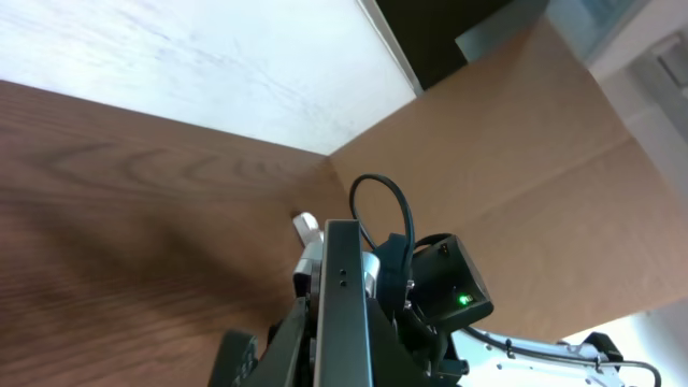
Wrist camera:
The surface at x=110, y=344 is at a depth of 336 mm.
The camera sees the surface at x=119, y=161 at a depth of 459 mm.
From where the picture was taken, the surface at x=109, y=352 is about 333 mm away.
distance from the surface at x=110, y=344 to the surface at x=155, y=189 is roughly 218 mm
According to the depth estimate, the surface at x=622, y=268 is 881 mm from the camera.
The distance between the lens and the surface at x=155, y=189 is 488 mm.
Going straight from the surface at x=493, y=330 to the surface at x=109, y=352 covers 968 mm.
